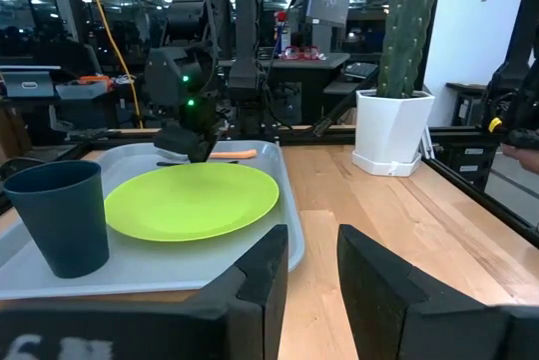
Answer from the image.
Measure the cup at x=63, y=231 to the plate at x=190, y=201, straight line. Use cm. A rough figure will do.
Around 19cm, point to point.

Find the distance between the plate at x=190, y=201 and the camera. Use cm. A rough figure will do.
The camera is 49cm from the plate at x=190, y=201.

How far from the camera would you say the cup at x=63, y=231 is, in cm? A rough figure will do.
Estimated at 31cm.

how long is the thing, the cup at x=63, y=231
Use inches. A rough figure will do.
It's about 5in long.

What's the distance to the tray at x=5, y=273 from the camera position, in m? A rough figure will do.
It's 0.34m away.

